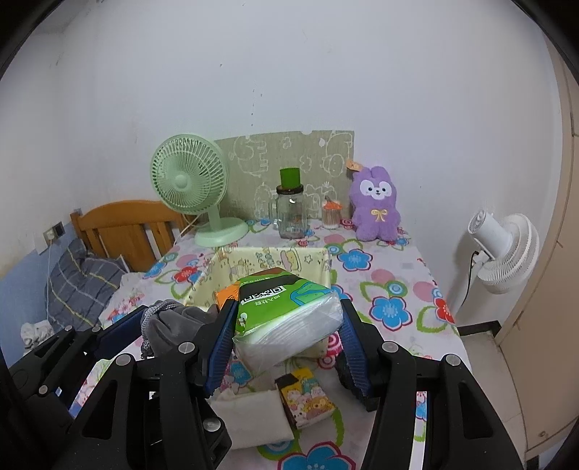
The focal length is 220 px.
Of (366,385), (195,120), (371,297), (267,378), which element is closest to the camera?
(366,385)

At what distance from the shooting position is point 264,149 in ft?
2.085

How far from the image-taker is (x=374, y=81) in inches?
18.65

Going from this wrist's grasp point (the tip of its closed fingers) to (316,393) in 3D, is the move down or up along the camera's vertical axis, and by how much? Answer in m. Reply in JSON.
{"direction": "down", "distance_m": 0.139}

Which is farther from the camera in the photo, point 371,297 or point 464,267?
point 464,267

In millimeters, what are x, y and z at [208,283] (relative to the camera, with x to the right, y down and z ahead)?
(-127, 58, 342)

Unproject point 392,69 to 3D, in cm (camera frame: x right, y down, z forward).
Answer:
(30.6, -52.3, 44.1)

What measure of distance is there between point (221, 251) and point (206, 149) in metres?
0.248

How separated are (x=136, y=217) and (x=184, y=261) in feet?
1.555

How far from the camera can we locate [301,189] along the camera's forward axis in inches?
21.82

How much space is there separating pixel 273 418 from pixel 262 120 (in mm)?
697

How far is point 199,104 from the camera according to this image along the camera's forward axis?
57.2cm

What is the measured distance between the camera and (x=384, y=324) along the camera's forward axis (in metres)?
0.332

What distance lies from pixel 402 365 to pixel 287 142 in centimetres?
66.1

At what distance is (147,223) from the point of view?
0.800 metres

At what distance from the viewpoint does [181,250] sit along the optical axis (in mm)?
614

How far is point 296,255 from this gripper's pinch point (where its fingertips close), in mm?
252

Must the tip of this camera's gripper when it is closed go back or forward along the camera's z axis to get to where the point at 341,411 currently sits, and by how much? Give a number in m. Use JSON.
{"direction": "forward", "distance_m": 0.090}

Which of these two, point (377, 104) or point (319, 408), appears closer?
point (319, 408)

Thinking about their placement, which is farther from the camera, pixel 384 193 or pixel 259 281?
pixel 384 193

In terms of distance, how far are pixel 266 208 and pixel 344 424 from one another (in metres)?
0.652

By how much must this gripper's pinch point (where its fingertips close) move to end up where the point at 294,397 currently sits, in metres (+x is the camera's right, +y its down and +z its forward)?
(0.007, 0.144, 0.096)

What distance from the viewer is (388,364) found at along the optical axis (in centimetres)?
6.6

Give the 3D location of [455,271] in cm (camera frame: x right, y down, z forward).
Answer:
(70.3, 10.0, 73.8)

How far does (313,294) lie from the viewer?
10.0 centimetres

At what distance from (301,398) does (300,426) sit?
0.121 feet

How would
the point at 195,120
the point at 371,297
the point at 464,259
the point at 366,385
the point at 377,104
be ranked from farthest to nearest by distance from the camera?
the point at 464,259 > the point at 195,120 > the point at 377,104 > the point at 371,297 > the point at 366,385
